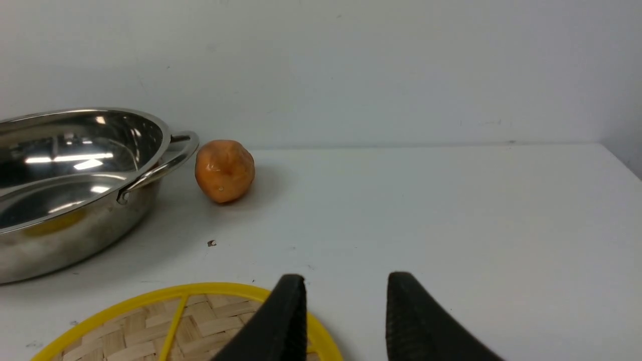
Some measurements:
Is it the case that pixel (x=214, y=247) lies farther from the camera than pixel (x=400, y=278)? Answer in JSON.
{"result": true}
Find a pot. Give the pixel, then the depth in cm. Answer in JSON.
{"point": [64, 240], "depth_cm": 32.9}
